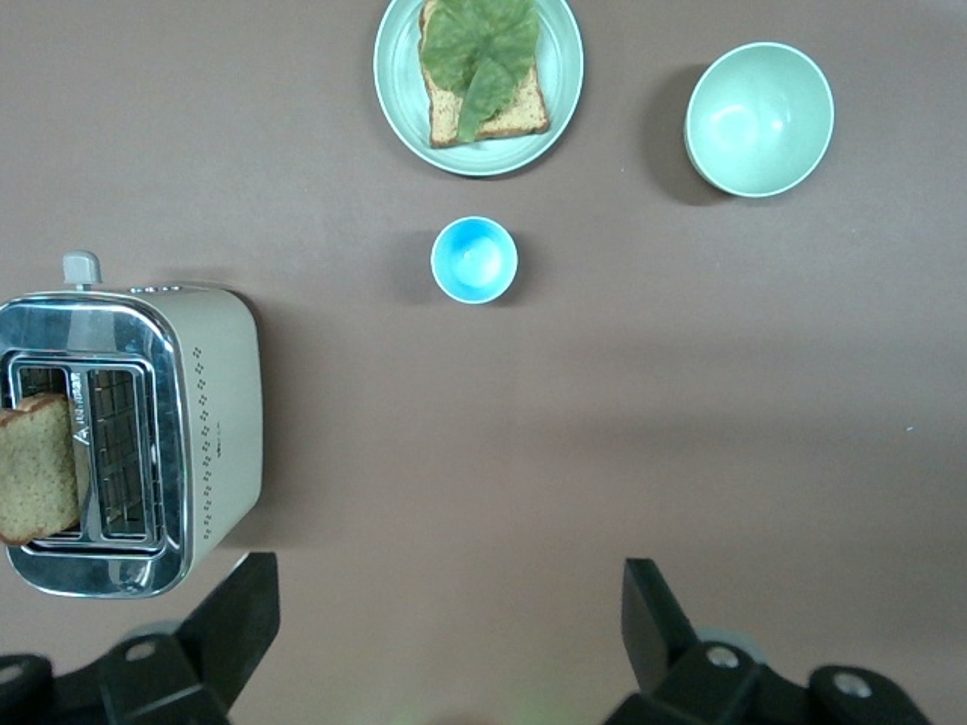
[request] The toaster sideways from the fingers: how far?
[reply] Left: 9.6 inches
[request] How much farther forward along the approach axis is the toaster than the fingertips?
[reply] 11.1 inches
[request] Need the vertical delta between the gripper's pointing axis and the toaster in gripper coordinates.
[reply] Up: 1.6 inches
